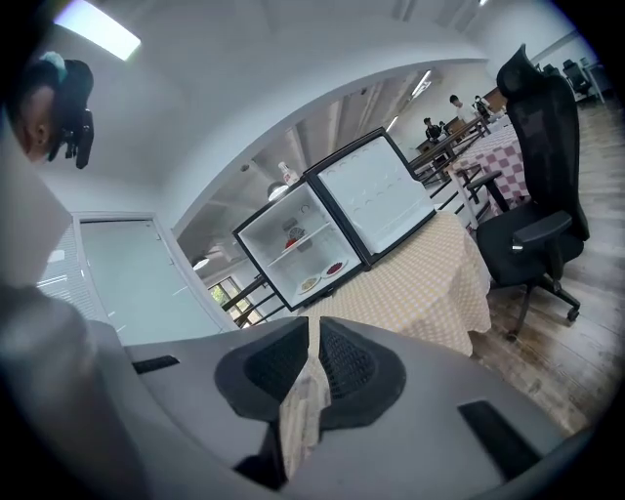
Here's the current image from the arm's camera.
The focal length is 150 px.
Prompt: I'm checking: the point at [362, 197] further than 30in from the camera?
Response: no

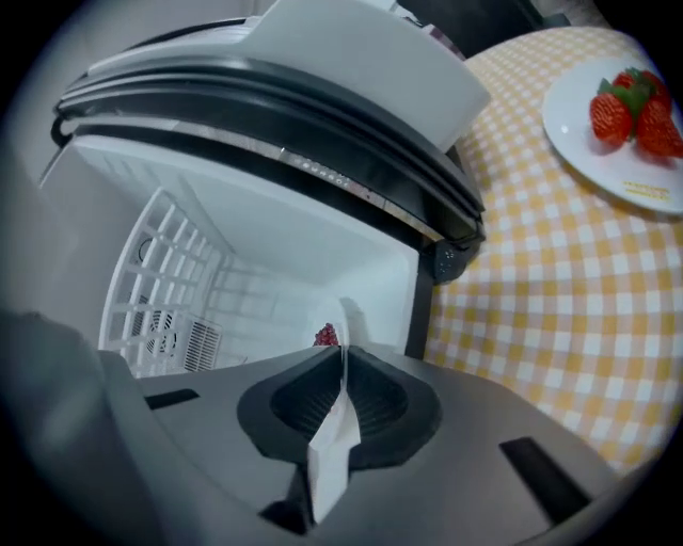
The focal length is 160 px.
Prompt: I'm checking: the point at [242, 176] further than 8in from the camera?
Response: no

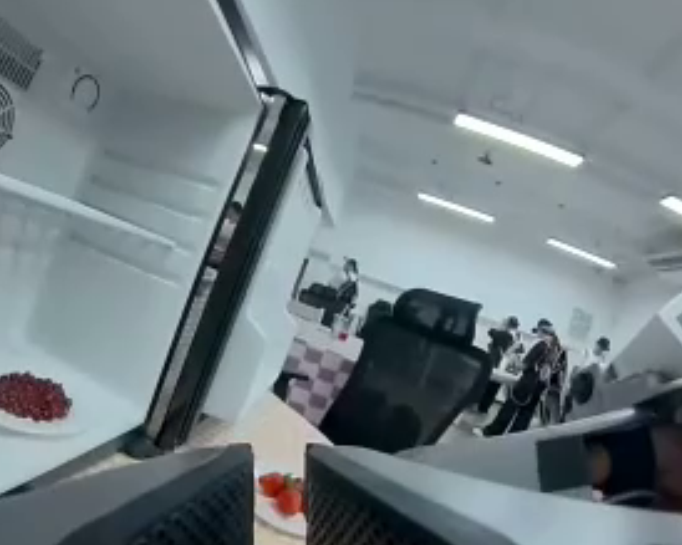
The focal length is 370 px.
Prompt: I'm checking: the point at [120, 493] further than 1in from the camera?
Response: yes

